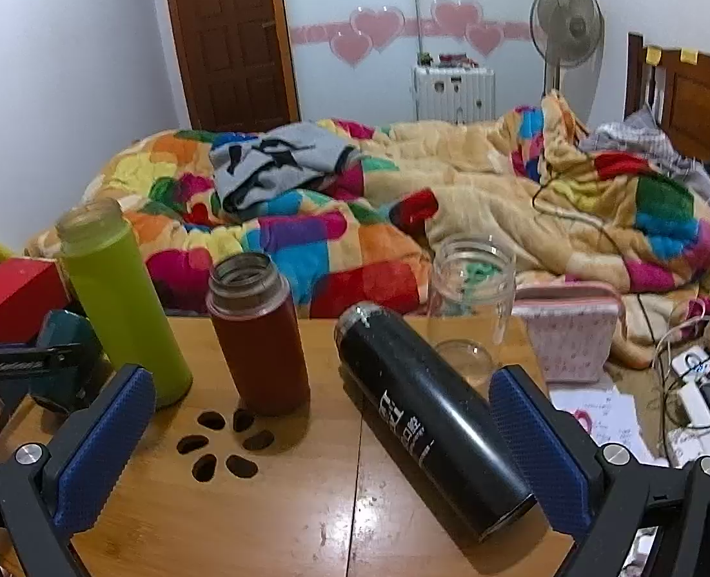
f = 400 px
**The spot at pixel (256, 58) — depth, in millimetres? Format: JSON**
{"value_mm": 2406}

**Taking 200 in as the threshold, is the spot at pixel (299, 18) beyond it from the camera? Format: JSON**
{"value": false}

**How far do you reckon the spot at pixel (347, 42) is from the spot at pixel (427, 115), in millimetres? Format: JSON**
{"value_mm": 688}

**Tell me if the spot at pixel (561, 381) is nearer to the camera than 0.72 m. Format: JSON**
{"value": true}

